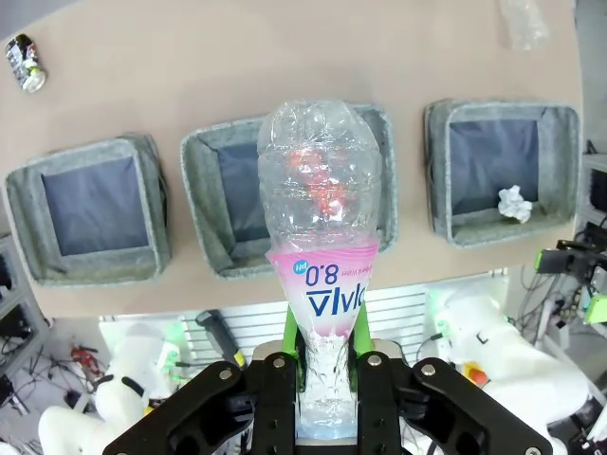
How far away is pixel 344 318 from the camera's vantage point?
0.369 feet

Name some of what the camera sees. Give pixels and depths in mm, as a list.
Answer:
- pink label [321,284]: 111 mm

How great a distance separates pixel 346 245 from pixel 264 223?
443 millimetres

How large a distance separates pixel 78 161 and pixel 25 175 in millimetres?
125

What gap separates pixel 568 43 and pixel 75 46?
0.93 metres

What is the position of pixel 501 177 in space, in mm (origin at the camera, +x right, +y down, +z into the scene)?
(347, -98, 547)

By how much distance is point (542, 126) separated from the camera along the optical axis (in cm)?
51.6

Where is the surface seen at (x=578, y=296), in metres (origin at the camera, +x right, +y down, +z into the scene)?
(1.772, 0.420, 1.734)

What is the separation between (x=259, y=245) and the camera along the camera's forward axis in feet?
1.83

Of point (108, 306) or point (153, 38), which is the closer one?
point (153, 38)

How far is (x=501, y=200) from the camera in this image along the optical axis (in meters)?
0.55

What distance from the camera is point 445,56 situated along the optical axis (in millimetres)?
481

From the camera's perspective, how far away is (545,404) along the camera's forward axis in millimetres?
431

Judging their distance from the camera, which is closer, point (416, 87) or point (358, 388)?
point (358, 388)

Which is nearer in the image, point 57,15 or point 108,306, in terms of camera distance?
point 57,15

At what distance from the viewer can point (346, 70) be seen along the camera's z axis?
0.48m

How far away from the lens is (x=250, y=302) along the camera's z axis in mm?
601

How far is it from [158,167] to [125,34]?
0.770ft
